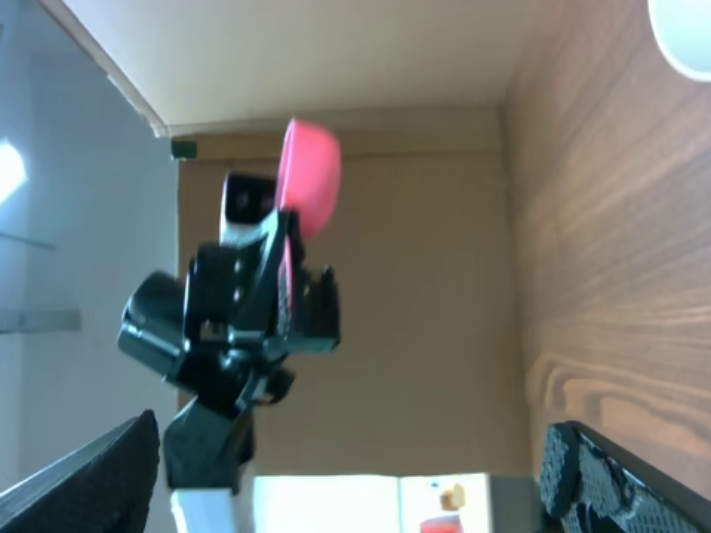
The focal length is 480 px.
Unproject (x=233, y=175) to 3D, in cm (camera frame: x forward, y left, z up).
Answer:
(34.0, 8.6, 6.5)

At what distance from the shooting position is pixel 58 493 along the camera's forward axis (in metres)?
0.064

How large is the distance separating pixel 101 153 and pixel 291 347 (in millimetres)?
2548

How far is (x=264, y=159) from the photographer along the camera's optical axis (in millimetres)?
1087

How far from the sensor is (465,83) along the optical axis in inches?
38.11

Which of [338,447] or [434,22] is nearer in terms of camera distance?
[434,22]

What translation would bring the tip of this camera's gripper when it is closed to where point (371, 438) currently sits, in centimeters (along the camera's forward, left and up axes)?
(88.9, -3.2, -31.9)

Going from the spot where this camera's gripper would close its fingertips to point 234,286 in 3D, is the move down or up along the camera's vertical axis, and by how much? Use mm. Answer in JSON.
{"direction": "up", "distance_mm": 22}

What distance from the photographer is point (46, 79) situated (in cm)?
247.9

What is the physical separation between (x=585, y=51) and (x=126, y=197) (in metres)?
2.302

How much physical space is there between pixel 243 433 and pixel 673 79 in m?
0.507

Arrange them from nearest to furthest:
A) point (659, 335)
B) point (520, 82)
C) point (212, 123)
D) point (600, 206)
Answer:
point (659, 335) → point (600, 206) → point (520, 82) → point (212, 123)

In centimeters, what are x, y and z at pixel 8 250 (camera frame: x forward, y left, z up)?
(220.2, 160.1, 7.2)

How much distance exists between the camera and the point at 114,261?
2.390 m

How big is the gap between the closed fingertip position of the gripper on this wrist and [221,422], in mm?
299

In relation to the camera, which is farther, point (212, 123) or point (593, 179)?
point (212, 123)

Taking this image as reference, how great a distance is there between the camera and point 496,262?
1.005 metres

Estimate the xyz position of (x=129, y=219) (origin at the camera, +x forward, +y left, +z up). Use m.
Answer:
(2.403, 1.131, 0.234)

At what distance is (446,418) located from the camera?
0.974m

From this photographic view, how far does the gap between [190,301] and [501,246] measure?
817mm

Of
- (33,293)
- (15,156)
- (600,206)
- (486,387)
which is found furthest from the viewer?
(33,293)

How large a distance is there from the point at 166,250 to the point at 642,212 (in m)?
2.242

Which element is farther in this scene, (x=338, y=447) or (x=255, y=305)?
(x=338, y=447)

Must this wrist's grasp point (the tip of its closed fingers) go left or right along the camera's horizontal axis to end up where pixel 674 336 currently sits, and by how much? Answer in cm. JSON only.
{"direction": "right", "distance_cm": 31.4}

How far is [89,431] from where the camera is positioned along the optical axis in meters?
2.324

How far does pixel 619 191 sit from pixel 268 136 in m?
0.764

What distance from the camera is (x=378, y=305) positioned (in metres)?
1.018
